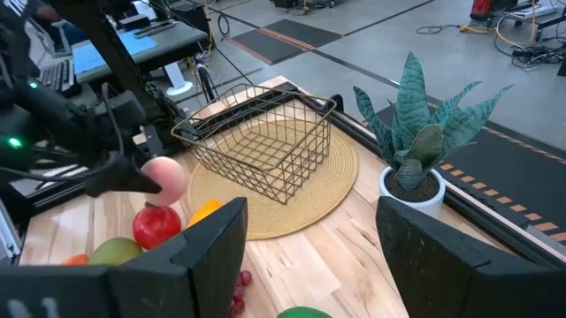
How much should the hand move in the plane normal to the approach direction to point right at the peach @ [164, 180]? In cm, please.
The sideways and vertical offset from the gripper's axis to the peach @ [164, 180] is 20.0 cm to the left and 12.8 cm down.
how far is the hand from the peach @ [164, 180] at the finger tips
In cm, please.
From the fingertips, the distance to the peach @ [164, 180] comes to 38.9 cm.
